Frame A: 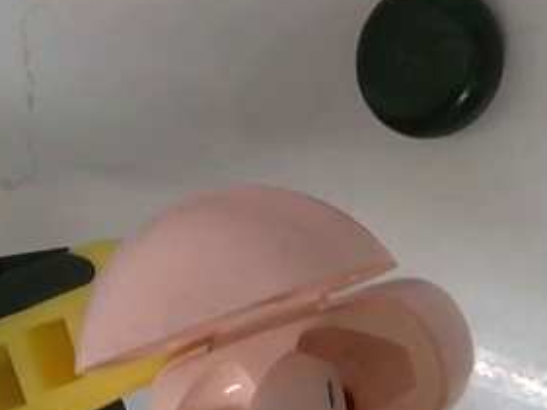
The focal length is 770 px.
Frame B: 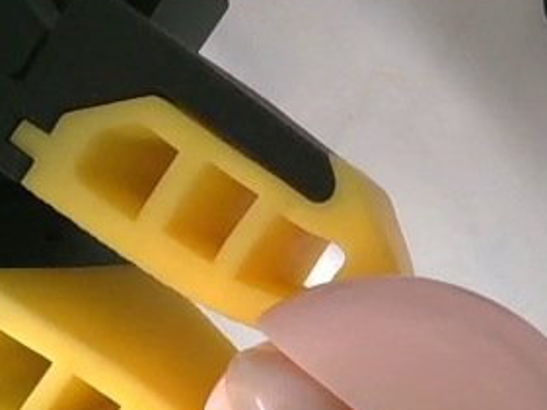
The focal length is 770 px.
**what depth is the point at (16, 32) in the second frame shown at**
Around 9.2 cm

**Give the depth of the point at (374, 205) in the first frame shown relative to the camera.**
Around 27.8 cm

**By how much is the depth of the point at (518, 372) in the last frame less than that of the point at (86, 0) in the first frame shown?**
29.5 cm

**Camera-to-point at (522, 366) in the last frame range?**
Around 7.6 cm

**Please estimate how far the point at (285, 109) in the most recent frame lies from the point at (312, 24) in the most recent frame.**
Around 3.4 cm

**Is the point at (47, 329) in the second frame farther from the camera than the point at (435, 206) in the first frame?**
No

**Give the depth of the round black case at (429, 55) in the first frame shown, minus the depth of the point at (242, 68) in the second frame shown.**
-7.5 cm

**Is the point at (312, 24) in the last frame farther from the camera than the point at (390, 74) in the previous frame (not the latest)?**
Yes

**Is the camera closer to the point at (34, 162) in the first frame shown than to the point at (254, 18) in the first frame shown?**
No

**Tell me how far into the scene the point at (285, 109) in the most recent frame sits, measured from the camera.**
Around 29.8 cm

